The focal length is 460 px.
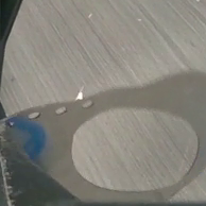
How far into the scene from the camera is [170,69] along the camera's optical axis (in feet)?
1.923

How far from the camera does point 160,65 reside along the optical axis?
1.943 feet

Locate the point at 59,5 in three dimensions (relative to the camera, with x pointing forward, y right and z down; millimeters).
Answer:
(673, -65, -142)

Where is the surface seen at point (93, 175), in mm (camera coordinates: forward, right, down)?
(560, -13, 85)

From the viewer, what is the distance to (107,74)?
1.988 feet

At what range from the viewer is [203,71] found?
1.885 ft

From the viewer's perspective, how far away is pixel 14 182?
92 millimetres

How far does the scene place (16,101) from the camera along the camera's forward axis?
62.9cm

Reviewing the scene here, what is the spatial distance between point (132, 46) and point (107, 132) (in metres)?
0.119

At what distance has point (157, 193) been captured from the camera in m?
0.532

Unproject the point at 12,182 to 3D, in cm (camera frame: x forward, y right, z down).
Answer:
(9.2, -1.8, 1.6)

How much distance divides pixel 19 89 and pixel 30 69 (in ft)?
0.107

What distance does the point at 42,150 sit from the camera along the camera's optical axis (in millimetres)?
584

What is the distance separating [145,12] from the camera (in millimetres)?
627
